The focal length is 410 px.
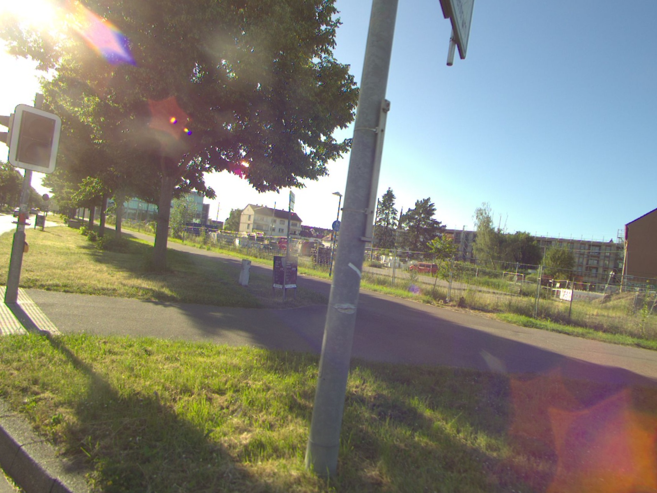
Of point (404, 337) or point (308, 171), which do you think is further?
point (308, 171)

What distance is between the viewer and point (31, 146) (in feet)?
22.5

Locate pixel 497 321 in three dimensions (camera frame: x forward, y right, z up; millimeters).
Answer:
(12676, 5410, -2299)

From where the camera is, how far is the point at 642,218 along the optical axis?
48.3 m

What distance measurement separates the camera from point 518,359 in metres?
7.62

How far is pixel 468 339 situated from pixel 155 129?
32.3ft

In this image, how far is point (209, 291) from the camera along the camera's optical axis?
37.6 feet

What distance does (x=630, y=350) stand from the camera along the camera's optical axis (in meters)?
10.1

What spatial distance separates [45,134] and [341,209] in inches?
262

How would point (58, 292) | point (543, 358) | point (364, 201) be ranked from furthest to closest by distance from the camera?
1. point (58, 292)
2. point (543, 358)
3. point (364, 201)

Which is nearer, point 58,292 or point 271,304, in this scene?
point 58,292

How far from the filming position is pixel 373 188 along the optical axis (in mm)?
2571

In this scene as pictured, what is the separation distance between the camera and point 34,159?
22.8 feet

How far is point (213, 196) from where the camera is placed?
15844 millimetres

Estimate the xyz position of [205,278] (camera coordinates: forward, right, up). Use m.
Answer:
(13.81, -4.11, -1.05)

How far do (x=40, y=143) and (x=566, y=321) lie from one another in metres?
14.8

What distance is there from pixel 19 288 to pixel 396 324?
8.08m

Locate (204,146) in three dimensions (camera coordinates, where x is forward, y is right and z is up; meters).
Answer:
(12.86, -3.85, 2.98)

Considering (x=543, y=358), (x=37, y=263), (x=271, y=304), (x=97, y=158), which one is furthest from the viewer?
(x=97, y=158)

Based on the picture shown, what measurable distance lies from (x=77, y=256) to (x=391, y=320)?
41.5 ft

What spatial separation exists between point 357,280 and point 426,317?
9.60 meters

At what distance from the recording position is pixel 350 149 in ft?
8.24

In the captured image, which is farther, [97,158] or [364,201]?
[97,158]
